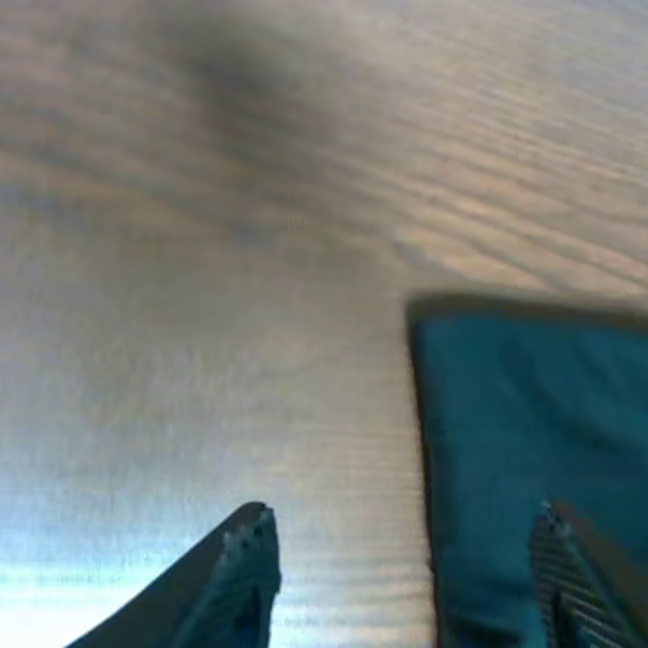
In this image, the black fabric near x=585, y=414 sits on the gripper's right.
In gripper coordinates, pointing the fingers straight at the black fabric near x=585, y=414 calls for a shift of 98 mm right and 113 mm down.
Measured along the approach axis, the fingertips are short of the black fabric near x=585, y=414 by 195 mm.
